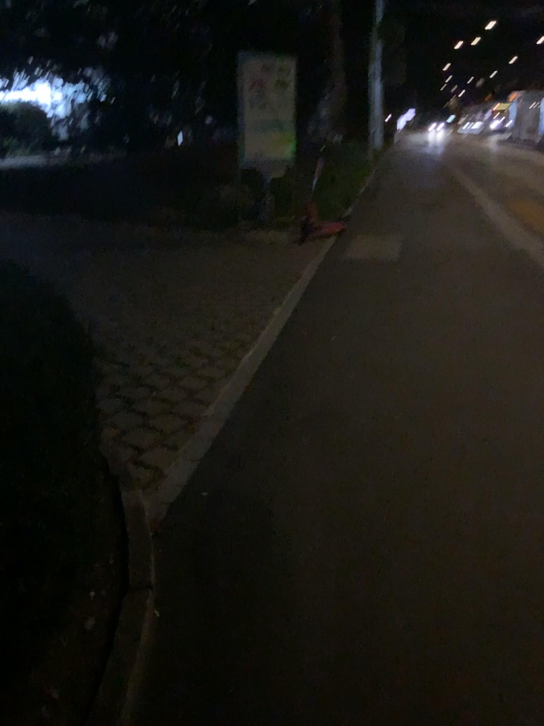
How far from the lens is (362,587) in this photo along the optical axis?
6.56 ft

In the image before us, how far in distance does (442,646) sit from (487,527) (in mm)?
649

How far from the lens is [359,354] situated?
4066 millimetres

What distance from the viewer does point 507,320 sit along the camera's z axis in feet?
15.4

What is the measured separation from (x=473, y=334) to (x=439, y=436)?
1.68 metres

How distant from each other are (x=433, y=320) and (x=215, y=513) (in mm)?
2920

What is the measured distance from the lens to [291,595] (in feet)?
6.43

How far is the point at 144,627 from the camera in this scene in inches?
67.4

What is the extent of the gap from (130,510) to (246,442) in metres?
0.79

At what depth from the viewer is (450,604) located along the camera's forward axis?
1.93 m

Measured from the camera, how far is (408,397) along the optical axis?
11.2 feet

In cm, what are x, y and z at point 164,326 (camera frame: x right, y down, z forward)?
(-81, -22, 461)

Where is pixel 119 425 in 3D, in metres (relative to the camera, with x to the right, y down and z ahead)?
(-0.77, 0.36, 3.05)

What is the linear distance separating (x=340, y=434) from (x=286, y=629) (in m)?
1.29

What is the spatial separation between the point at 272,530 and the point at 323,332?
2.43 metres

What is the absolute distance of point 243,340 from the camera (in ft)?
14.3

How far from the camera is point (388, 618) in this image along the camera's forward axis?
1.87 metres

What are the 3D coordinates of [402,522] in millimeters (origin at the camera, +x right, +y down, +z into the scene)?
(508, 643, 2332)
